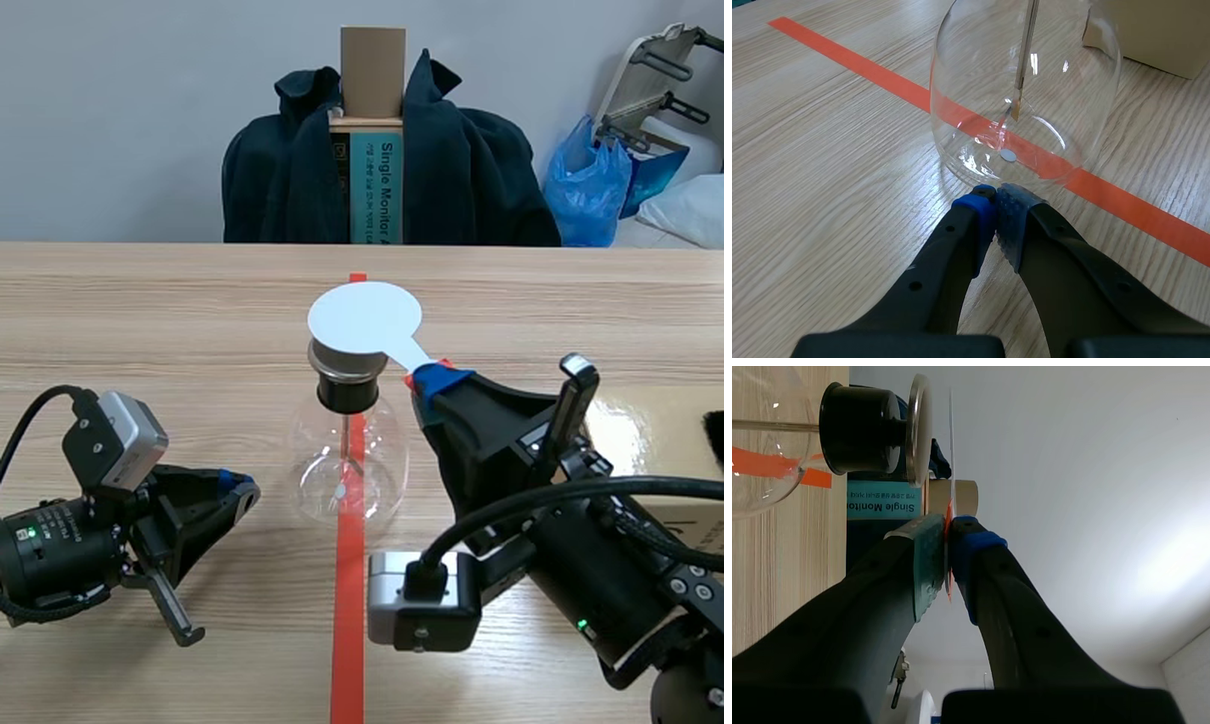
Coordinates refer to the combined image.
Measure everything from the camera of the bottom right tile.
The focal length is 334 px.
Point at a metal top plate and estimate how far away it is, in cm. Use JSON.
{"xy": [918, 432], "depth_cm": 12.9}
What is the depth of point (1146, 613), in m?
1.815
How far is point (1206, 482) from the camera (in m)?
1.118
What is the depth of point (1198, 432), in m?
0.981
